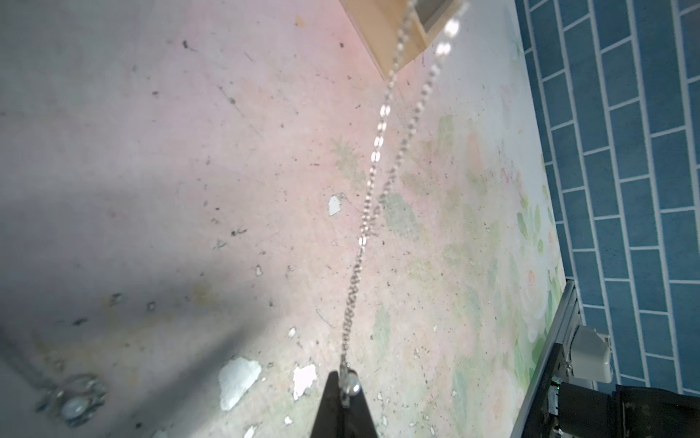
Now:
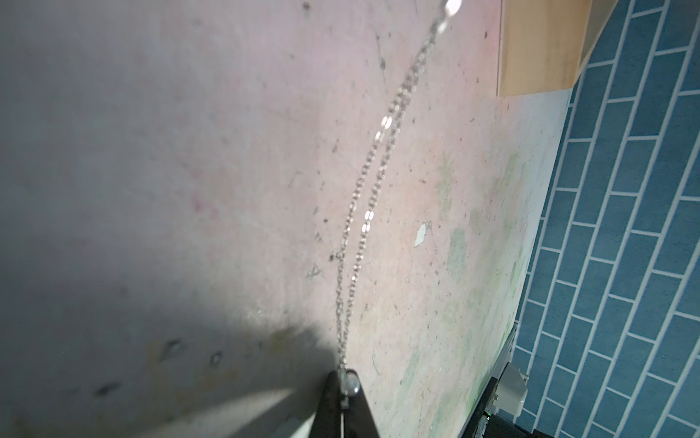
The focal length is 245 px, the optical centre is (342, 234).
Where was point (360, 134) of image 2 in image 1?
[228, 147]
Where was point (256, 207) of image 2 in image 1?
[153, 209]
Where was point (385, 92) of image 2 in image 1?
[242, 116]
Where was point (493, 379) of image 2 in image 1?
[557, 345]
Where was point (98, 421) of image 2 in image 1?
[79, 340]
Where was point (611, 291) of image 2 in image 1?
[662, 206]
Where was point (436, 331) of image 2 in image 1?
[405, 288]
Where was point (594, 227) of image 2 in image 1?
[608, 148]
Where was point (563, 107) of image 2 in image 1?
[514, 55]
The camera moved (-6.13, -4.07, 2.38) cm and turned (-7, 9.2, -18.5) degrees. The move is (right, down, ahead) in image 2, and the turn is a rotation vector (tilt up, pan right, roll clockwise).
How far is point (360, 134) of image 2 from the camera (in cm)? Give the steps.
In image 1: (228, 147)
Lens distortion: small
Without the rotation = (228, 147) rotated by (7, -9.2, 18.5) degrees = (212, 58)
Parallax in x = 212 - 360 = -148 px
Pixels from centre = 212 - 342 = -130 px
Depth = (focal length * move right - pixels from centre * move ahead) / parallax = (245 * (-6.13) - (-130) * 2.38) / (-148) = (-1501.85 - (-309.4)) / (-148) = -1192.45 / (-148) = 8.1 cm
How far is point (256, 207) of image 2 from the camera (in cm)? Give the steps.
In image 1: (153, 209)
Lens distortion: small
Without the rotation = (153, 209) rotated by (7, -9.2, 18.5) degrees = (99, 94)
Parallax in x = 99 - 256 = -157 px
Pixels from centre = 99 - 342 = -243 px
Depth = (focal length * move right - pixels from centre * move ahead) / parallax = (245 * (-6.13) - (-243) * 2.38) / (-157) = (-1501.85 - (-578.34)) / (-157) = -923.51 / (-157) = 5.9 cm
